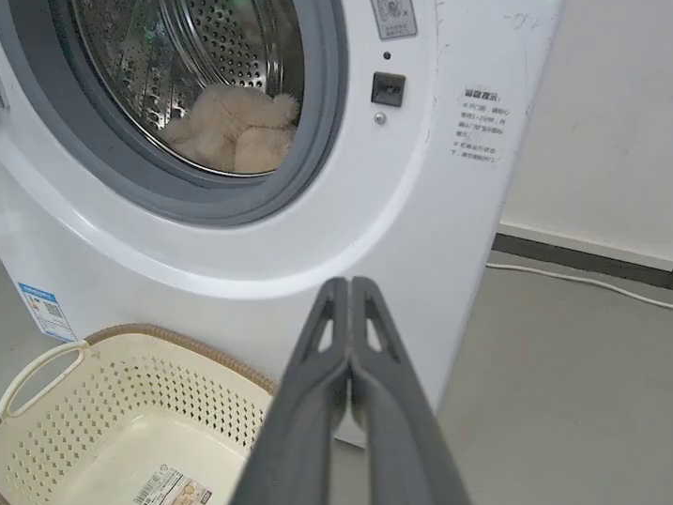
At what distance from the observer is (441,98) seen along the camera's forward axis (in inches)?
11.83

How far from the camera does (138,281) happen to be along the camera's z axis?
1.762ft

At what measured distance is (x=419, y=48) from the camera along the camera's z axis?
306 mm

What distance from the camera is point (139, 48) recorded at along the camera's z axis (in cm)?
56.5

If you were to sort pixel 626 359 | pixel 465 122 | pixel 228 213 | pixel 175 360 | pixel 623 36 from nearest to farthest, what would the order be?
1. pixel 465 122
2. pixel 228 213
3. pixel 175 360
4. pixel 623 36
5. pixel 626 359

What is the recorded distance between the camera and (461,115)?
0.302 m

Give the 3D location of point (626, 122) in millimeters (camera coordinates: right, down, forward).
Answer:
(474, -214, 750)

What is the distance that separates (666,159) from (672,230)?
0.465 ft

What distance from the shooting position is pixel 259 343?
523 millimetres

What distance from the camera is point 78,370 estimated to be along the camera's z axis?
0.550 metres

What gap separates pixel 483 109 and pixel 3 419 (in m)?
0.551

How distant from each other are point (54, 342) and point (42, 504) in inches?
11.64

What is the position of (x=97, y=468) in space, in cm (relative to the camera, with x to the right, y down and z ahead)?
(-31.0, 28.0, 58.1)

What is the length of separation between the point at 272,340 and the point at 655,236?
29.23 inches

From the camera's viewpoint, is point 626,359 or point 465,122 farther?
point 626,359

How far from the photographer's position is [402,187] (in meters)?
0.360

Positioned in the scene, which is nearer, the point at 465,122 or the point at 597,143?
the point at 465,122

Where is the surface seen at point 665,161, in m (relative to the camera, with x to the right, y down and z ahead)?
(0.550, -0.152, 0.762)

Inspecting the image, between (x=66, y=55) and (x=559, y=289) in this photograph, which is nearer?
(x=66, y=55)

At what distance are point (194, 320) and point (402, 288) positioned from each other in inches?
10.59

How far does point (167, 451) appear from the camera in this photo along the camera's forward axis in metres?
0.604

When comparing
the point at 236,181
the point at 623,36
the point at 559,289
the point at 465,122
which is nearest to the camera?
the point at 465,122

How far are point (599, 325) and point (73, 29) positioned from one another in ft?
2.930
